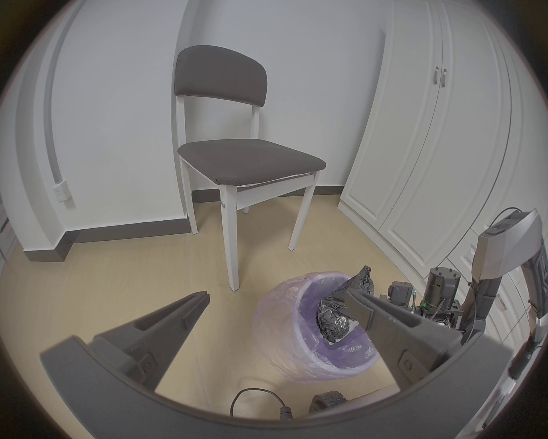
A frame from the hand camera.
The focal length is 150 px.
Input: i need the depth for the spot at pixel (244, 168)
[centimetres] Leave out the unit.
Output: 28.1
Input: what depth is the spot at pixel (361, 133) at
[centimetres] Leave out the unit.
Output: 102.0
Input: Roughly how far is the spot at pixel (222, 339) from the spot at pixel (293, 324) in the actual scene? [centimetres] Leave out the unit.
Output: 28.6
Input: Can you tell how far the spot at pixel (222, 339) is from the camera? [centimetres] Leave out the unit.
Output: 36.5
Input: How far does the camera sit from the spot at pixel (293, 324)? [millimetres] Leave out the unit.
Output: 242
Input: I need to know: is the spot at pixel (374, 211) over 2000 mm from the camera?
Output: no
